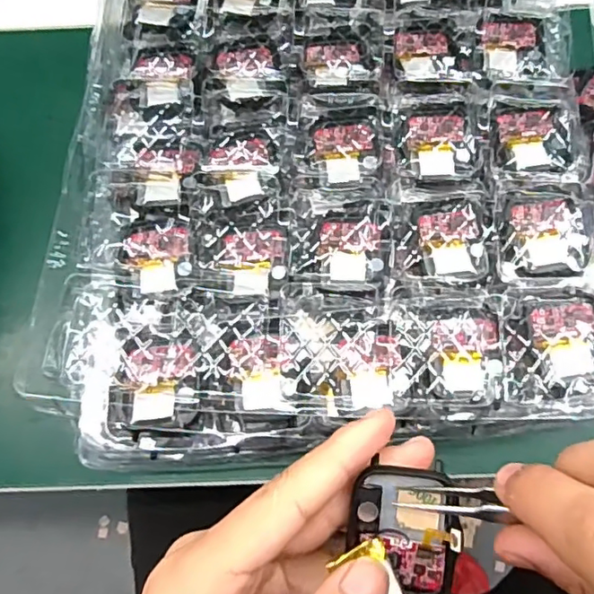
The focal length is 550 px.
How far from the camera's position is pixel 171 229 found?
0.276 meters

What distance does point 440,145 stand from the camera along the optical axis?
0.917ft

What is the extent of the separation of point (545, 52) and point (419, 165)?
94 mm

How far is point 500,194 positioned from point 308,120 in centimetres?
10.7

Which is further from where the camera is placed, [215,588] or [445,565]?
[445,565]

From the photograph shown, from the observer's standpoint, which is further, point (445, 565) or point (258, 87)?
point (258, 87)

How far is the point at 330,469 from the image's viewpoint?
0.187m

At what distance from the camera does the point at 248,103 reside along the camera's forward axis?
29.1 cm

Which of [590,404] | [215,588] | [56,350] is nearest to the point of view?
[215,588]

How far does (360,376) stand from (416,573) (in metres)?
0.088

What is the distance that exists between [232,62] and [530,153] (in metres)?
0.169

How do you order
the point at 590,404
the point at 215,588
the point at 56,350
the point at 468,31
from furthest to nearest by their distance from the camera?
the point at 468,31
the point at 56,350
the point at 590,404
the point at 215,588

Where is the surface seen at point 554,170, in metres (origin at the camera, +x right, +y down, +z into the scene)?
(0.131, -0.064, 0.262)

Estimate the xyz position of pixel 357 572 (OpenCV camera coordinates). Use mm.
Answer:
(20, 88, 182)

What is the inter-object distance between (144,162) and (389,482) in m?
0.199

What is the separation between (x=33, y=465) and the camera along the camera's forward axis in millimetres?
330

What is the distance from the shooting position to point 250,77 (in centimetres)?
29.5

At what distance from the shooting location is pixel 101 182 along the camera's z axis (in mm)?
286

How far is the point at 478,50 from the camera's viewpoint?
0.282 metres

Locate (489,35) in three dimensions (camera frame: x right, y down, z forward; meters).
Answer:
(0.107, -0.145, 0.284)

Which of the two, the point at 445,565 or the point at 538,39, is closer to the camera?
the point at 445,565

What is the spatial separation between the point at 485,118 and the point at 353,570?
0.215 meters

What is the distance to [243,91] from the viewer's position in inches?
11.55
